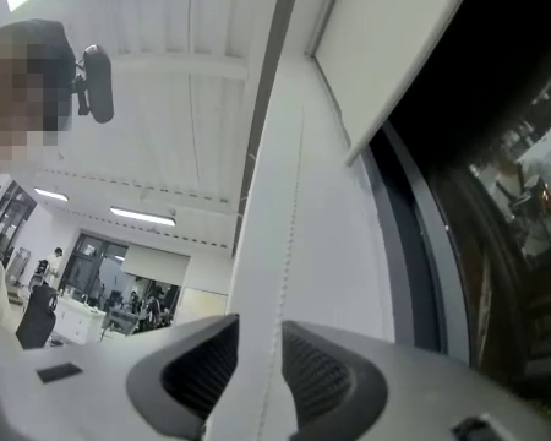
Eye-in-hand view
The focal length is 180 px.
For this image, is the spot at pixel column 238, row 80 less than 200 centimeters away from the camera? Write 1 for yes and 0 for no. 1
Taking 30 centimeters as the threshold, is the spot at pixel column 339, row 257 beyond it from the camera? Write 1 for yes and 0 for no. 0
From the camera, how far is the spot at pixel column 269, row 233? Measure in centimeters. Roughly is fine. 23
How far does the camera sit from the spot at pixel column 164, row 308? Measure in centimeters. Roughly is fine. 300
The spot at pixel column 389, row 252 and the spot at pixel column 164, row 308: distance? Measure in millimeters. 3932
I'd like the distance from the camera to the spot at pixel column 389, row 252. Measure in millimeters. 258
